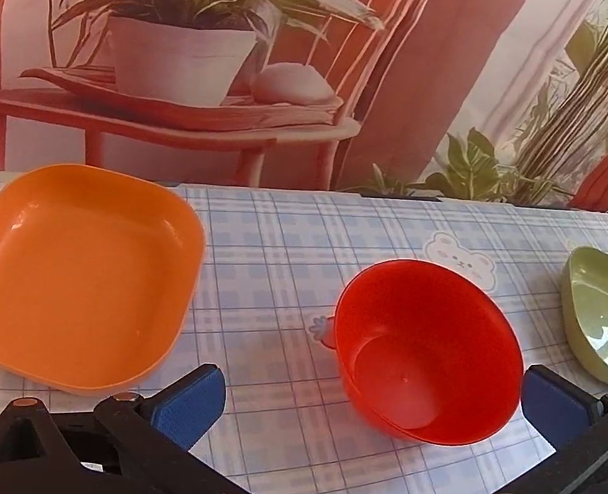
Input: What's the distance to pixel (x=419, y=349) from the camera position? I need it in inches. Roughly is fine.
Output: 11 in.
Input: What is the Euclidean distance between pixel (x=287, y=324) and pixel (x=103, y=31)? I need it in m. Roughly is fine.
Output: About 0.29 m apart.
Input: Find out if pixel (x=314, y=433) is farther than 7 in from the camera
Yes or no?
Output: Yes
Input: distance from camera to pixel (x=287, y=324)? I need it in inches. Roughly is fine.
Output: Estimated at 11 in.
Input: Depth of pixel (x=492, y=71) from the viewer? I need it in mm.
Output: Roughly 456 mm.
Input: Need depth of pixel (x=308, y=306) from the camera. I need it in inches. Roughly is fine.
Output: 11 in from the camera.
